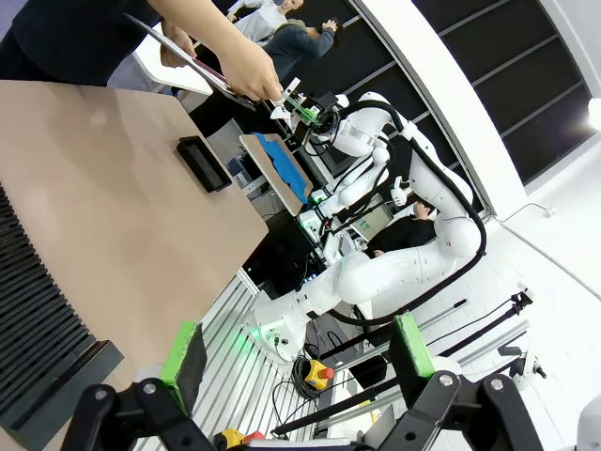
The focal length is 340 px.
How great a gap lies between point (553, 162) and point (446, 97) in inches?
82.68

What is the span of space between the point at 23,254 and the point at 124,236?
229 mm

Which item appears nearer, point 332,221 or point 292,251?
point 292,251

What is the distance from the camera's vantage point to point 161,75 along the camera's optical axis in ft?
3.758

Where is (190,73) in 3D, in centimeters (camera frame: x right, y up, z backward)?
(-52.1, 74.3, -144.1)

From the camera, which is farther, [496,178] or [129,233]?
[496,178]

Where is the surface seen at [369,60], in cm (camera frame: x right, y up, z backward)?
(97.1, 237.6, -429.6)

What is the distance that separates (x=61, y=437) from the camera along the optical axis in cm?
25.6

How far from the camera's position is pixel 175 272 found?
626mm

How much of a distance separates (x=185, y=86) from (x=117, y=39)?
687 millimetres

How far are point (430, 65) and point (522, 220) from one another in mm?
2462

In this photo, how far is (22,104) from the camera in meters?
0.435

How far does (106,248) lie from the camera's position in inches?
19.53

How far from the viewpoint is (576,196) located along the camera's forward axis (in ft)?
11.021

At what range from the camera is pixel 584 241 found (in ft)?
8.781

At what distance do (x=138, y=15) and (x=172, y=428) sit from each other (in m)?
0.811

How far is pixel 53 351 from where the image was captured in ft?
0.974

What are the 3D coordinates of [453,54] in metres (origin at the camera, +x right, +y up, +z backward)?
(2.140, 2.469, -3.989)

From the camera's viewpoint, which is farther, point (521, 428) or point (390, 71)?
point (390, 71)

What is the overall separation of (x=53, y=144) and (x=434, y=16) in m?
4.981

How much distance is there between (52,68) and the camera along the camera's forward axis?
0.548 meters

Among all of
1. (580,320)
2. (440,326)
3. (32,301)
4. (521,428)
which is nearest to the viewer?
(521,428)

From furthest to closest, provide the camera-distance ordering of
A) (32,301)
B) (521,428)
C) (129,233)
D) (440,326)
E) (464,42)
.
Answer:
(464,42)
(440,326)
(129,233)
(32,301)
(521,428)
